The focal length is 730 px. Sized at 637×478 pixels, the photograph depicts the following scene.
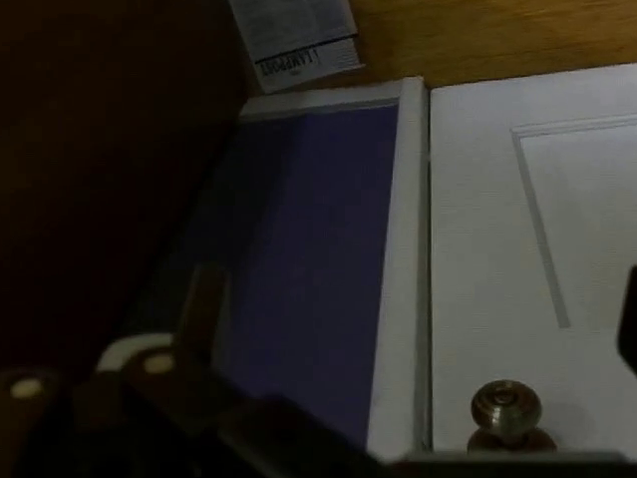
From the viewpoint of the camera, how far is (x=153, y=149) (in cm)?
94.9

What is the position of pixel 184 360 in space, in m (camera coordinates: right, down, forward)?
(-0.021, 0.019, 0.117)

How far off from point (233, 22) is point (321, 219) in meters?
0.548

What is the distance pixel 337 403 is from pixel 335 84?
832mm

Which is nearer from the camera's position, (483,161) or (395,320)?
(395,320)

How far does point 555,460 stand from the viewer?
0.336 ft

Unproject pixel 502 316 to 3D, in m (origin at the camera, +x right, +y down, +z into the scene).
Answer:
(0.183, 0.077, 0.743)

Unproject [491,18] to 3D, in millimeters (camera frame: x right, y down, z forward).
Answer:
(295, -377, 1253)

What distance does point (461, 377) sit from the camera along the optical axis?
2.215 ft

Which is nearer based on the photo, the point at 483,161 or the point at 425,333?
the point at 425,333

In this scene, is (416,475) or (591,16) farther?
(591,16)

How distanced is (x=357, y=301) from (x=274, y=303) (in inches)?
3.68

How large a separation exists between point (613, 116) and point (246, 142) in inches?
22.90

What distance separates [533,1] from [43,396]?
126.4cm

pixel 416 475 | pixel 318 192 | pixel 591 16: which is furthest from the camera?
pixel 591 16

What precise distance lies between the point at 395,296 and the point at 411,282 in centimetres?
2.8

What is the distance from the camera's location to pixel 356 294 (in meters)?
0.799

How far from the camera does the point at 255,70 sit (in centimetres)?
137.5

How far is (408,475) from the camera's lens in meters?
0.096

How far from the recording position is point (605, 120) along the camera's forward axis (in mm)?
1089

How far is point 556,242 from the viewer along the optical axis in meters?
0.842

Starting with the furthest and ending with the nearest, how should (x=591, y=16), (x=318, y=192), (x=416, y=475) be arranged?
(x=591, y=16)
(x=318, y=192)
(x=416, y=475)

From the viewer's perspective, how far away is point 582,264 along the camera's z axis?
0.796 meters
